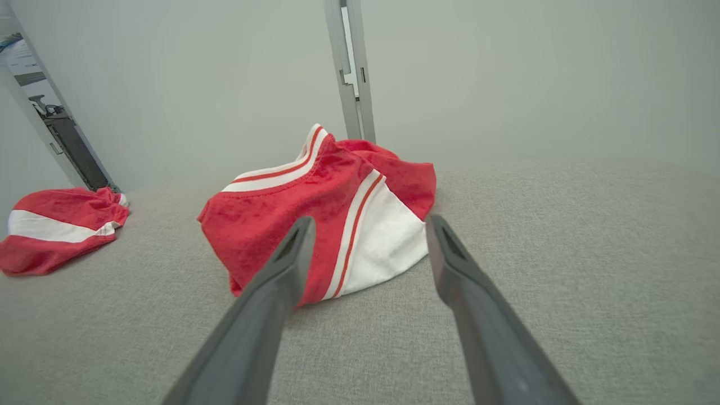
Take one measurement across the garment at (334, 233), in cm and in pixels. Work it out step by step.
True span ≈ 12.6 cm
Edges: (298, 157), (361, 289)
Apparent span = √((361 − 298)² + (289 − 157)²) = 146 px
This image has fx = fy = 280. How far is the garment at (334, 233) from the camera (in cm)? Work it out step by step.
Distance = focal length × true span / apparent span = 280 × 12.6 / 146 = 24.2 cm
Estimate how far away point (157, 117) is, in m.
0.856
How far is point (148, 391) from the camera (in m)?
0.201
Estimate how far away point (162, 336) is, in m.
0.237
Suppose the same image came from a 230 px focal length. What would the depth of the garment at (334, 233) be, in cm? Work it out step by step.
Distance = focal length × true span / apparent span = 230 × 12.6 / 146 = 19.8 cm
